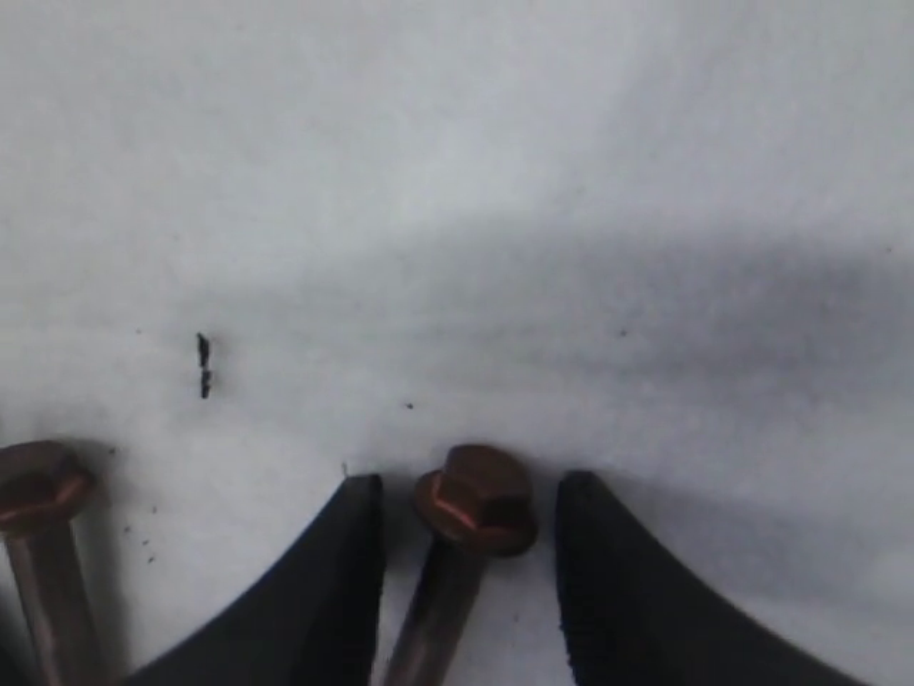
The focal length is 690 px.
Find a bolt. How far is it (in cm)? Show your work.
Pixel: (474, 503)
Endpoints: (453, 653), (485, 446)
Span in the image = √((485 - 453)² + (653 - 446)²) = 209 px
Physical span ≈ 3.5 cm
Depth = focal length × physical span / span in the image = 690 × 3.5 / 209 = 11.6 cm
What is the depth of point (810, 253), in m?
0.111
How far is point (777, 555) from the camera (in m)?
0.121
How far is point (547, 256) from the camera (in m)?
0.114
